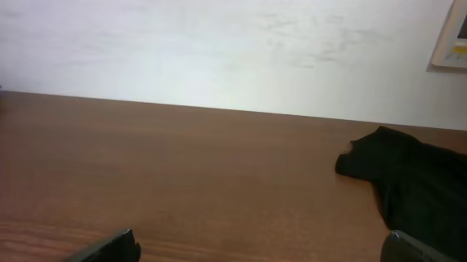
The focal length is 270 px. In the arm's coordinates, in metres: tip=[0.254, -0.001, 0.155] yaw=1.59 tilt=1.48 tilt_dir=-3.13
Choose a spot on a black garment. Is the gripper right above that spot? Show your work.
Black garment: at (451, 197)
Spot straight below the gripper: below the picture
Gap right in the picture ≈ 0.277 m
Gap up in the picture ≈ 0.222 m
Picture right, in the arm's axes = (cos(yaw), sin(yaw)) = (cos(1.59), sin(1.59)) = (-0.019, 1.000)
Picture up, in the arm's axes = (-sin(yaw), cos(yaw)) = (-1.000, -0.019)
Move = gap right × picture right + gap up × picture up = 0.277 × (-0.019, 1.000) + 0.222 × (-1.000, -0.019) = (-0.227, 0.273) m
New position = tip + move = (0.254, -0.001) + (-0.227, 0.273) = (0.027, 0.272) m
Distance to move = √((-0.227)² + 0.273²) = 0.355 m
Lined up (within 0.02 m)? 0.355 ≥ 0.02, so no
